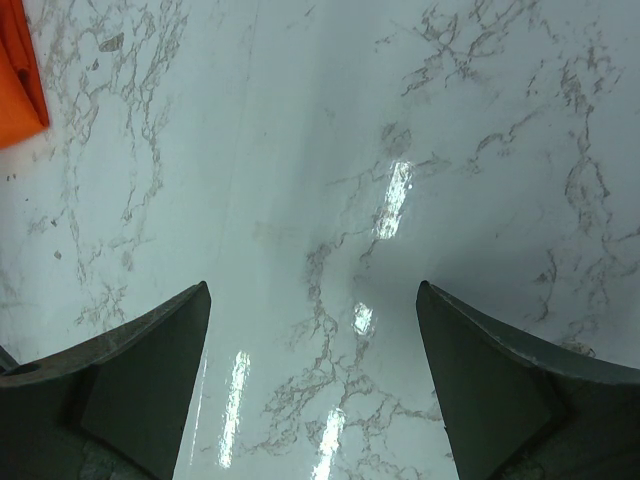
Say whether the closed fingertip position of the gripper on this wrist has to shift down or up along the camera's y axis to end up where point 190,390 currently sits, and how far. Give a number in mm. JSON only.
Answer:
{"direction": "down", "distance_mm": 28}

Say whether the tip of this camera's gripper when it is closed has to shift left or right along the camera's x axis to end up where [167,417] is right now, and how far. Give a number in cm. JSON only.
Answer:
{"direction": "left", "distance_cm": 4.0}

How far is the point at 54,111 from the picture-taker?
0.917 feet

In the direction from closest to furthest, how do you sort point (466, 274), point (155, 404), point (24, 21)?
1. point (155, 404)
2. point (466, 274)
3. point (24, 21)

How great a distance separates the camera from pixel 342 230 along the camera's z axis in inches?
6.64

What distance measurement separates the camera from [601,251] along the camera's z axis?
0.121 m

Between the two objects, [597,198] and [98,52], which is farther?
[98,52]

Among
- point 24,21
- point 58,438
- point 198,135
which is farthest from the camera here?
point 24,21

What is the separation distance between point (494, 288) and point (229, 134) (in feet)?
0.459

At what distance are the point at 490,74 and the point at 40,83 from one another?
1.013ft

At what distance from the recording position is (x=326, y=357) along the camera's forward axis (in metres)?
0.181

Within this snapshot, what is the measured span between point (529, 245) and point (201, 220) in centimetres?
15.9

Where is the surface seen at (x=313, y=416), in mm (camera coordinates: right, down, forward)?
(-2, 86, 190)

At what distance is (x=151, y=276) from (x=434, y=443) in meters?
0.184

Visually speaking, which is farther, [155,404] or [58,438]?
[155,404]

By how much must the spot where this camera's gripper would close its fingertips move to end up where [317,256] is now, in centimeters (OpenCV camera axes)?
(0.2, -1.4, 2.8)

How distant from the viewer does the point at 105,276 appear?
0.890 ft

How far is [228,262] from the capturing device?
20.7cm

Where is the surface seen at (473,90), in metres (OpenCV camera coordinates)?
(0.054, -0.052, 0.135)

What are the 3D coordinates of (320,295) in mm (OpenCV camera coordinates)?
(1, 25, 178)

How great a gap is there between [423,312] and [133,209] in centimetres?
19.0

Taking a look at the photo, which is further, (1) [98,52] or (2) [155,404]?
(1) [98,52]

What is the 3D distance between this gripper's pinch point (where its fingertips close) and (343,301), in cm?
2.8

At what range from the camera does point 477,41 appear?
13.2 cm

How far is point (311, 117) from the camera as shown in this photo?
0.169m

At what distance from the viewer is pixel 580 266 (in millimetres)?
124

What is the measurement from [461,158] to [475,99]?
20 mm
